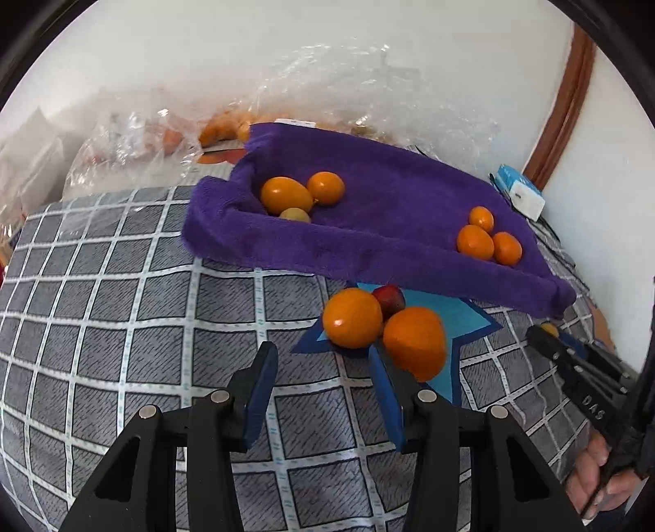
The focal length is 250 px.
Question: Depth estimate for the spot at (297, 352), please.
Answer: Approx. 5.4 inches

Question: Depth estimate for the spot at (339, 137), please.
Answer: Approx. 10.8 inches

Question: Depth estimate for the spot at (455, 398), please.
Answer: Approx. 5.2 inches

Question: Depth estimate for the spot at (176, 303), please.
Answer: Approx. 5.2 inches

Question: Depth estimate for the spot at (455, 100), please.
Answer: Approx. 13.7 inches

Question: Depth estimate for the spot at (401, 464), please.
Answer: Approx. 4.0 inches

Question: Where along the depth axis is the spot at (189, 259), counting from the camera?
Answer: Approx. 5.9 inches

